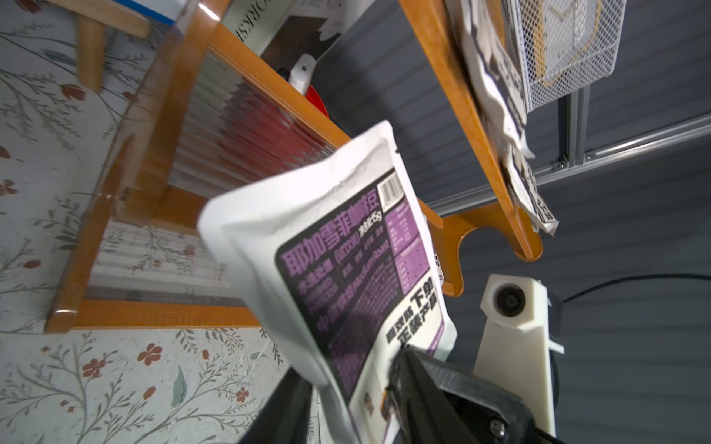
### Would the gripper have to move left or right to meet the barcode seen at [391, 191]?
right

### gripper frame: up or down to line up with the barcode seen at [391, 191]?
up

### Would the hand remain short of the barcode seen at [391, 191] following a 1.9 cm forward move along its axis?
yes

